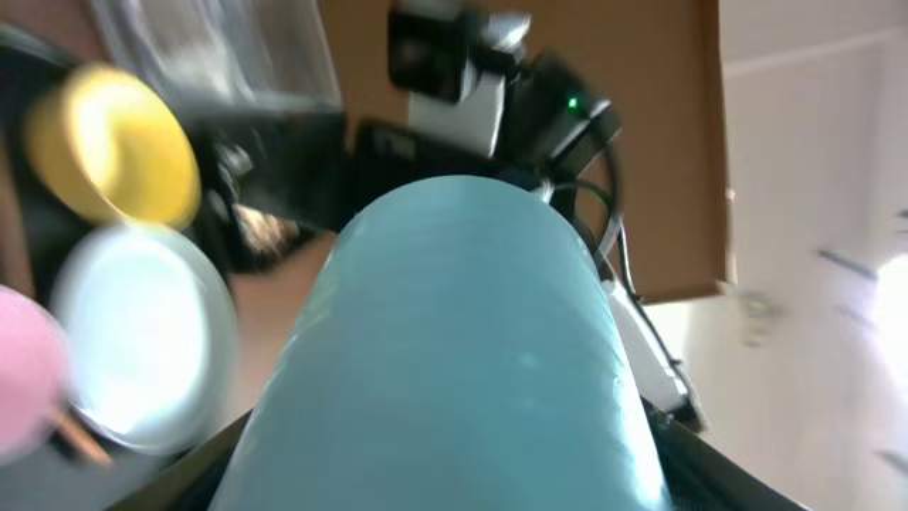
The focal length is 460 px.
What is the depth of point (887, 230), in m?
2.452
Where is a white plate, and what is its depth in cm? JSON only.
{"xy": [139, 304], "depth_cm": 38.9}
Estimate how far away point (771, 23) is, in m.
2.282
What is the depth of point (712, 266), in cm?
95.0
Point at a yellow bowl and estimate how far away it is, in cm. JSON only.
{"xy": [108, 151], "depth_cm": 38.2}
